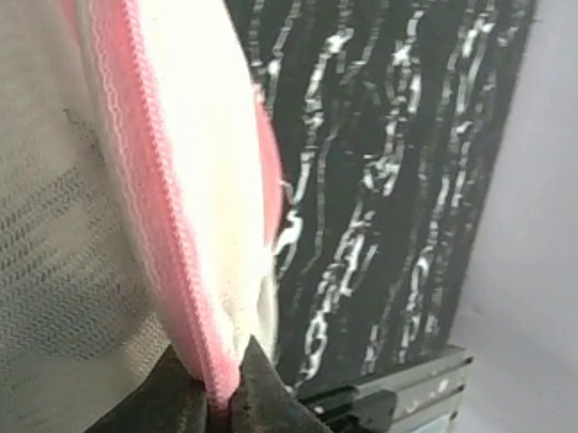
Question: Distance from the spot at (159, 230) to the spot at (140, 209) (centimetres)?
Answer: 0.4

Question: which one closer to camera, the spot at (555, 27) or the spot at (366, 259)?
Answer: spot at (366, 259)

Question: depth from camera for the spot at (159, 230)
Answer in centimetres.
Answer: 10.1

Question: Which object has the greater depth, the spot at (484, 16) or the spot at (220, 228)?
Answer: spot at (484, 16)

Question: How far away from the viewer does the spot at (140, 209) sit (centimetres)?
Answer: 10.1

